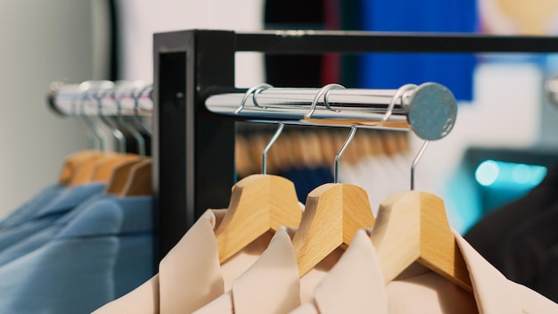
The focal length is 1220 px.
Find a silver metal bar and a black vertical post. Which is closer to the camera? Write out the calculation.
Silver metal bar: at (284, 106), depth ~ 88.0 cm
Black vertical post: at (191, 130), depth ~ 100.4 cm
Compare the depths: 88.0 < 100.4
Closer to the camera: silver metal bar
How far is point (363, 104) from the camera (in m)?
0.800
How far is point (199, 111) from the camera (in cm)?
99.6
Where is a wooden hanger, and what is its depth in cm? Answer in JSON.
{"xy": [330, 218], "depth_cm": 84.1}
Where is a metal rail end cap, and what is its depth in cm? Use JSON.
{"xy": [431, 111], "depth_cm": 76.8}
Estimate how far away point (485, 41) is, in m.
1.167
